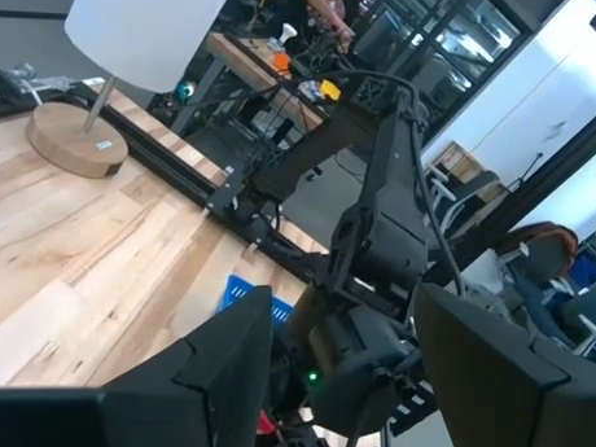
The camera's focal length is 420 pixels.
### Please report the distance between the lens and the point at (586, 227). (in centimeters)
414.9

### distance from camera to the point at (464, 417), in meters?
0.079

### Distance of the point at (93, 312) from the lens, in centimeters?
48.3

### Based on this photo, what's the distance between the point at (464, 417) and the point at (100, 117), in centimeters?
84.4

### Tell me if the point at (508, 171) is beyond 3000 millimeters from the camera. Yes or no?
Yes

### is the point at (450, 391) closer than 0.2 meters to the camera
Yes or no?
Yes

